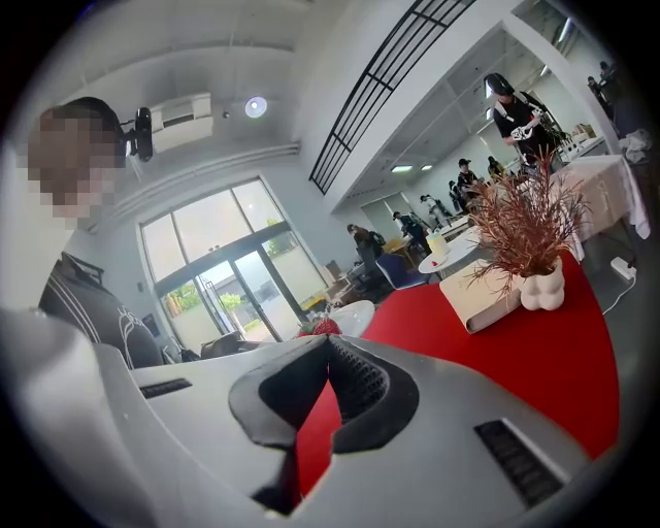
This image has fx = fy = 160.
how far behind the surface at (210, 173), depth-wise, is the surface at (409, 199) (feet)?
6.6
For this image, determine the depth of the surface at (255, 251). I need it in feet.
11.0
Depth reading at the surface at (359, 283) (feet)?
9.6
i need the depth for the surface at (204, 254)
I need it in feet.
9.3
Find the depth of the surface at (190, 226). I need it in feet.
9.3
please estimate depth for the surface at (216, 145)
I need it in feet.
9.5
